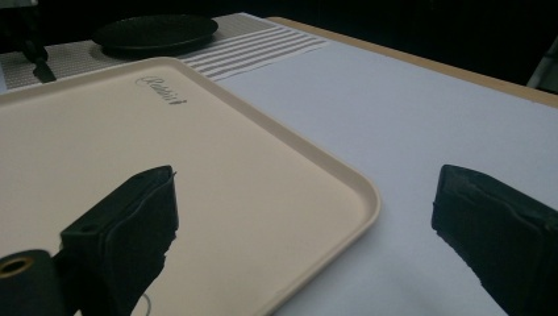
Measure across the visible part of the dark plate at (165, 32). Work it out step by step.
Actual span ≈ 20.5 cm
Edge pixels: (92, 38), (216, 29)
Span in the image = √((216 − 92)² + (38 − 29)²) = 124 px
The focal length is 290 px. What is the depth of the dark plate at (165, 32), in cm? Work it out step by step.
Distance = focal length × actual span / span in the image = 290 × 20.5 / 124 = 47.9 cm
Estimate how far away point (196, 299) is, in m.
0.157
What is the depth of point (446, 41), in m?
1.439
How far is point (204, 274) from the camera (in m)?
0.168
